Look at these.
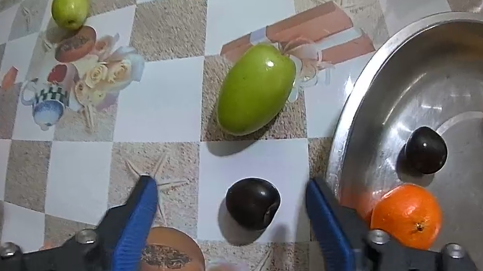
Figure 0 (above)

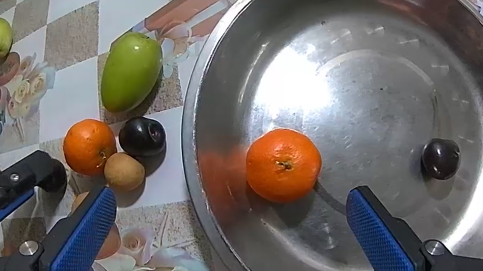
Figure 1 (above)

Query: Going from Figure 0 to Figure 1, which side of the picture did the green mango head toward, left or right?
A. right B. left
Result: B
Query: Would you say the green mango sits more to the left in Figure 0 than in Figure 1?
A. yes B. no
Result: B
